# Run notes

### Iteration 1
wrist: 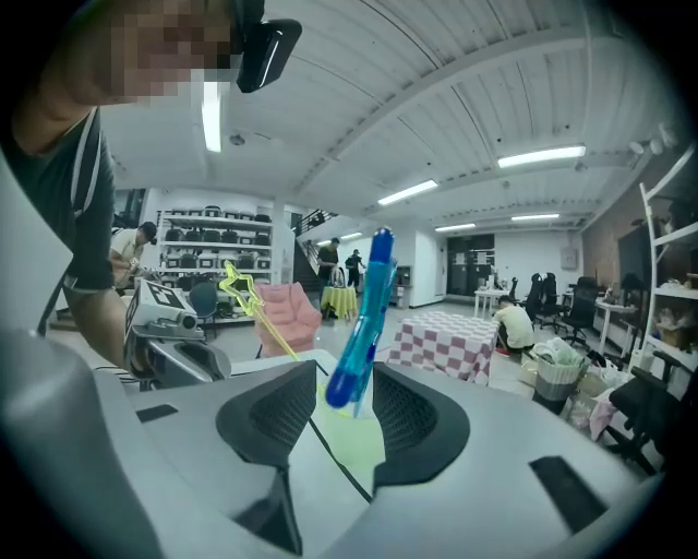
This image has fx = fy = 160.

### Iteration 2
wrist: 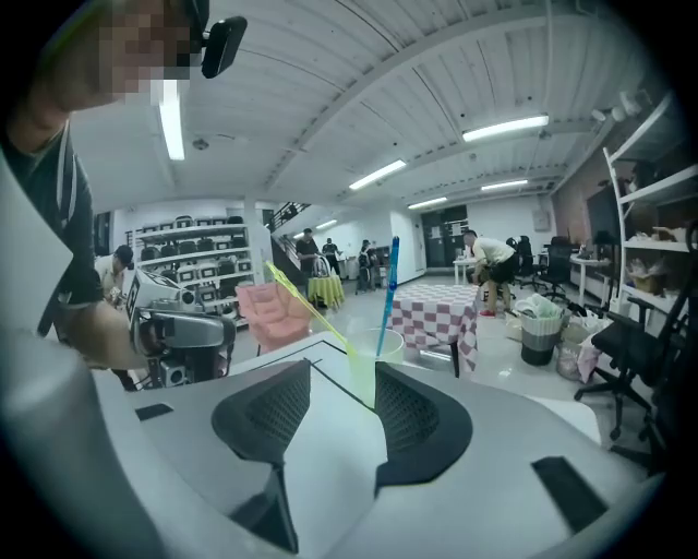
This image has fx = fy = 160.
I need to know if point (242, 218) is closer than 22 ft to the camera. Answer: Yes
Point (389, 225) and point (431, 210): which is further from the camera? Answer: The farther one is point (431, 210).
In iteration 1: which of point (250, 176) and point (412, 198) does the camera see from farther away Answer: Point (412, 198) is the farther one.
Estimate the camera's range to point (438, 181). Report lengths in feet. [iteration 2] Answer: Roughly 12.3 ft from the viewpoint.
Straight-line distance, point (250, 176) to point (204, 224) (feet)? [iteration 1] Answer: Close to 4.2 ft.
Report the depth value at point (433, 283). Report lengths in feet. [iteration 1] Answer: Roughly 16.8 ft from the viewpoint.
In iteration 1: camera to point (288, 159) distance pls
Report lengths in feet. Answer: It's about 7.7 ft away.
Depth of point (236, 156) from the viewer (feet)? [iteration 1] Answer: That's 6.8 ft.
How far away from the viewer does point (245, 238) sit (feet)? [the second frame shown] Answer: I'd estimate 9.3 ft.
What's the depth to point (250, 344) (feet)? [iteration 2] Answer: It's roughly 7.1 ft from the lens.
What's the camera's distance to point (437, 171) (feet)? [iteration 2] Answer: I'd estimate 10.6 ft.
